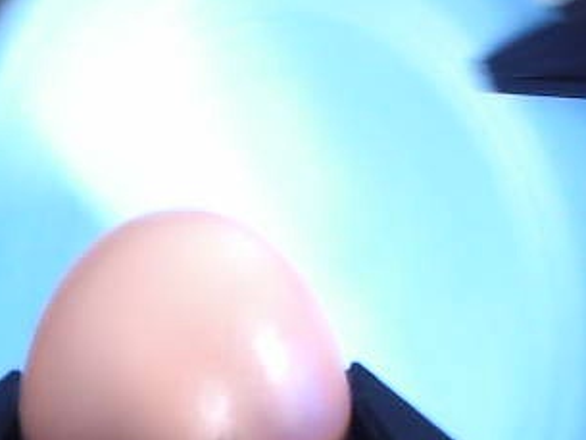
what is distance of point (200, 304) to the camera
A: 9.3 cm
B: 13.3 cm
A
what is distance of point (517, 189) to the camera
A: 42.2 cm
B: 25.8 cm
B
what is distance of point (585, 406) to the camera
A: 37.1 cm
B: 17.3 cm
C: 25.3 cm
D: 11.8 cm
C
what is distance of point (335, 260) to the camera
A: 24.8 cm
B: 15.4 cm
A
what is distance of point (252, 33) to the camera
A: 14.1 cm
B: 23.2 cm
B
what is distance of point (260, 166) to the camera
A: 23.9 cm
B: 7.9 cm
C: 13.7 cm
A
